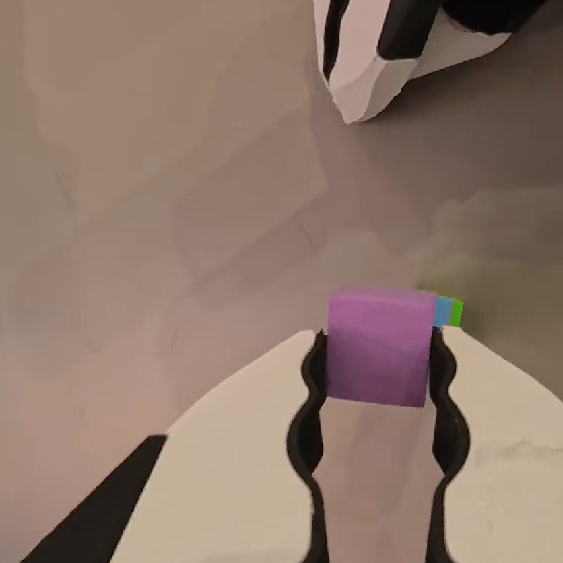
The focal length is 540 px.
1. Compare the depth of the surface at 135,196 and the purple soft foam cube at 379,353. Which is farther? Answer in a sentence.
Checking the surface at 135,196 against the purple soft foam cube at 379,353, the farther from the camera turns out to be the surface at 135,196.
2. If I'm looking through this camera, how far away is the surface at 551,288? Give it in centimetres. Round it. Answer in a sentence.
Looking through the camera, the surface at 551,288 is about 21 cm away.
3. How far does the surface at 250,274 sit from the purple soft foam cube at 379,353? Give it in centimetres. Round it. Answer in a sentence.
The surface at 250,274 lies at a distance from the purple soft foam cube at 379,353 of about 13 cm.
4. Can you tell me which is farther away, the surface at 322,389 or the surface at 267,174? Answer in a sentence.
Measured from the camera, the farther of the surface at 322,389 and the surface at 267,174 is the surface at 267,174.
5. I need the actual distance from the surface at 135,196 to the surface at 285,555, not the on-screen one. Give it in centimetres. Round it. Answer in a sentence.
The segment joining the surface at 135,196 and the surface at 285,555 has a length of 22 cm.
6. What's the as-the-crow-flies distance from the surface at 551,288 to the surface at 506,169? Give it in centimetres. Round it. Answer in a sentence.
As the crow flies, the surface at 551,288 to the surface at 506,169 is 5 cm.
